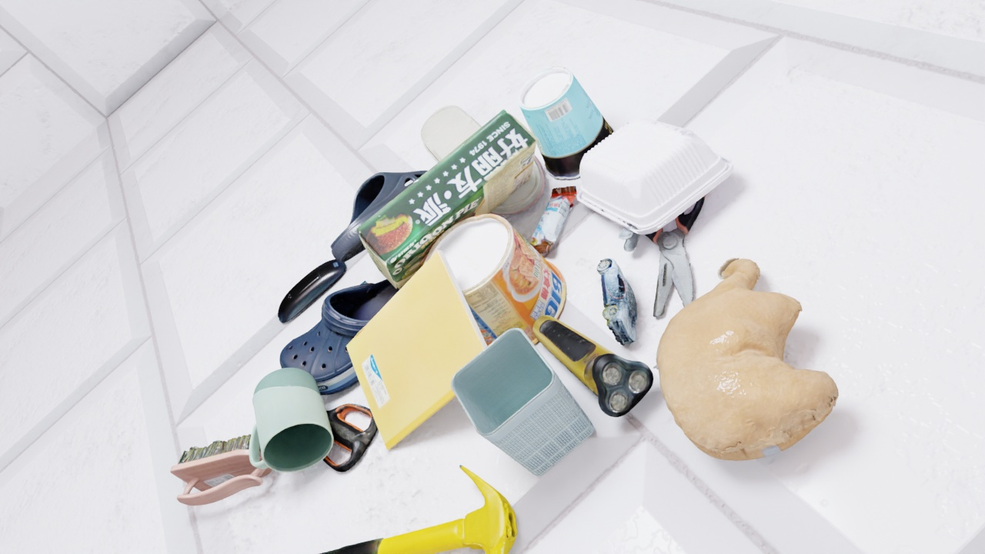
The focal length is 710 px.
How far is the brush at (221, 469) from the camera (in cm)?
91.0
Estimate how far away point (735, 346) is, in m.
0.608
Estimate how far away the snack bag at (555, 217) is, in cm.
90.8
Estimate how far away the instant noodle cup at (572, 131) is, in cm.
94.4
